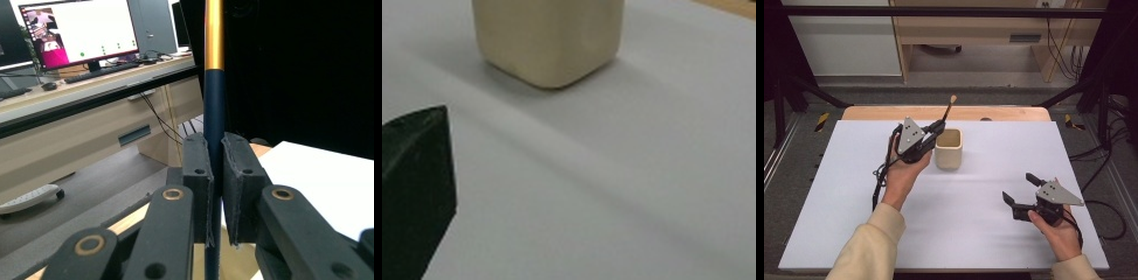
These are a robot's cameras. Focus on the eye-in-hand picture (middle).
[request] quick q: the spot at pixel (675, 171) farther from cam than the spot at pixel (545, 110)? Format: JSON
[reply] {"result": false}
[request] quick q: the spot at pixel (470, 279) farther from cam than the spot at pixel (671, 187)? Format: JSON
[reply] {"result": false}
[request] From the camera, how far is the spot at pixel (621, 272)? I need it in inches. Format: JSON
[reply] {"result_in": 7.9}
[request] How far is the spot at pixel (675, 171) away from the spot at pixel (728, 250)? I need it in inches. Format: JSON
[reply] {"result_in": 2.1}
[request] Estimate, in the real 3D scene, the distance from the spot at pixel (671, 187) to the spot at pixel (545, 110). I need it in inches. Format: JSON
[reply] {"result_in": 3.7}
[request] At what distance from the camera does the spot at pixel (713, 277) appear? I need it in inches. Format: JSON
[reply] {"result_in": 7.8}
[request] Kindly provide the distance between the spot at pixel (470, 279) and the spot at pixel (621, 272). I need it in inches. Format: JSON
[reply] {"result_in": 2.4}
